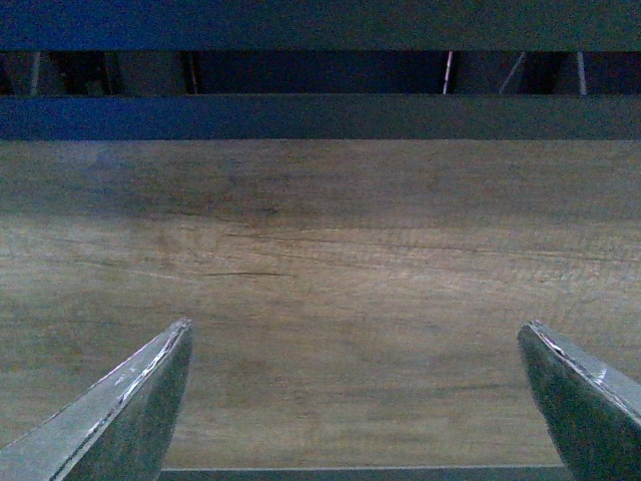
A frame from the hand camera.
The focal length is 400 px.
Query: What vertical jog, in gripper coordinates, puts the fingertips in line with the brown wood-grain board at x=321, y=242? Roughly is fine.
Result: Move 0.08 metres down.
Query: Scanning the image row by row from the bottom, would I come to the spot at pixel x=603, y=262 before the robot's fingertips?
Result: No.
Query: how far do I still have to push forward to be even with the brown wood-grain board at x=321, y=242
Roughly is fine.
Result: It's 0.19 metres.
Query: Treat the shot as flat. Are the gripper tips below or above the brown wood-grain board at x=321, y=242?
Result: The gripper tips appear below the brown wood-grain board at x=321, y=242 in the shot.
